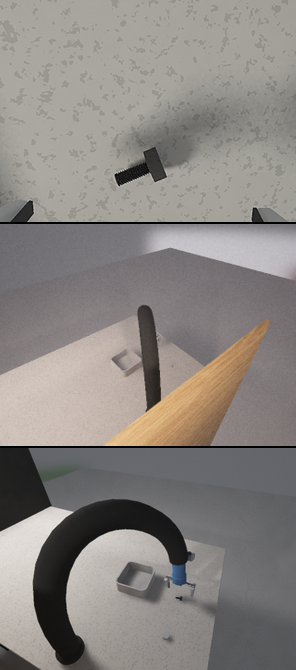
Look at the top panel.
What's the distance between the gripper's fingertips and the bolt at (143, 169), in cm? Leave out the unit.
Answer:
4.1
